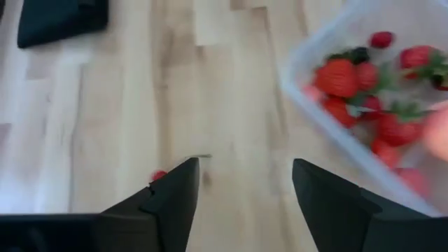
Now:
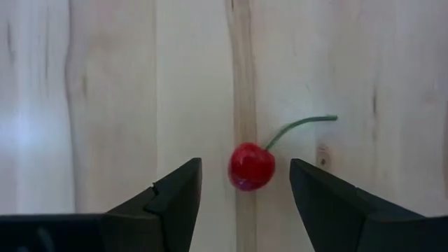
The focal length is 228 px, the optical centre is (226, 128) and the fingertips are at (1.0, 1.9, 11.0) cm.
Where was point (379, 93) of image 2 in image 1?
[233, 145]
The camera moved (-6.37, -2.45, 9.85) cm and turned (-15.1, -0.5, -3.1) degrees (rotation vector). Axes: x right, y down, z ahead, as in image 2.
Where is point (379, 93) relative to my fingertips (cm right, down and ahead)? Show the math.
Same point in image 1: (233, 145)
Lens distortion: small
Corrected for the turn = (233, 145) rotated by (15.1, 0.5, 3.1) degrees = (236, 85)
Disparity in x = 236 - 379 = -143 px
Pixels from centre = 236 - 226 = 10 px
Depth = (focal length * move right - pixels from centre * move ahead) / disparity = (228 * (-6.37) - 10 * 9.85) / (-143) = (-1452.36 - 98.5) / (-143) = -1550.86 / (-143) = 10.8 cm
Right of the camera ~ 7.4 cm
Down from the camera ~ -1.7 cm
From the fingertips = (right, down, depth) - fingertips = (7.4, -1.7, 10.8) - (1.0, 1.9, 11.0) = (6.4, -3.6, -0.2) cm
If I closed now, would that point be between the fingertips? no
